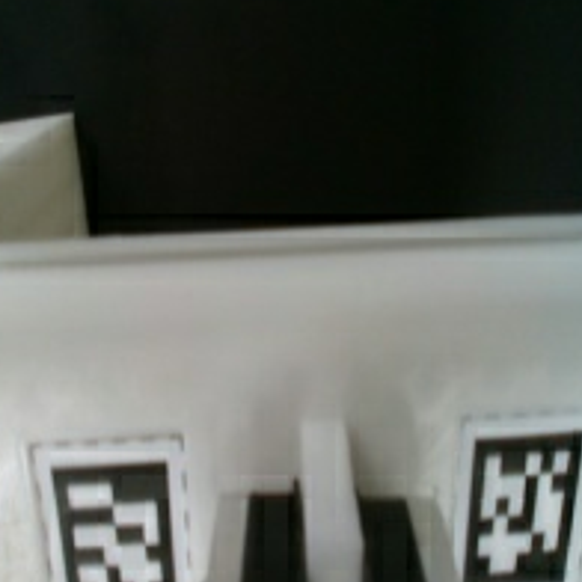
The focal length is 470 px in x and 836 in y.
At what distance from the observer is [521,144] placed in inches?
5.33

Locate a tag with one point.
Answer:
[111,524]

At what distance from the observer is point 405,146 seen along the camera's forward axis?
136 millimetres

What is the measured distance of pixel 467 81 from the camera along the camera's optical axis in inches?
5.20

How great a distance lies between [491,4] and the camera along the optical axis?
12.8 cm

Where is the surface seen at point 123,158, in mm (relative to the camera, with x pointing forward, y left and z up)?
(137, 49, 22)

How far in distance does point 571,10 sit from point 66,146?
5.49 inches

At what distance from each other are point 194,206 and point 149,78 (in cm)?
2.4

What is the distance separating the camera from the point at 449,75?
0.132 m

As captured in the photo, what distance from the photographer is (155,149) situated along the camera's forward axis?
0.449ft

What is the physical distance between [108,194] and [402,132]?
0.285 feet

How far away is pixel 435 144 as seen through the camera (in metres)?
0.136

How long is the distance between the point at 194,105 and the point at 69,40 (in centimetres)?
3.5

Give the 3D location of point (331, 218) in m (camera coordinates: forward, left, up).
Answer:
(0.141, -0.012, 0.012)

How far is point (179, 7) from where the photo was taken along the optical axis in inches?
5.08
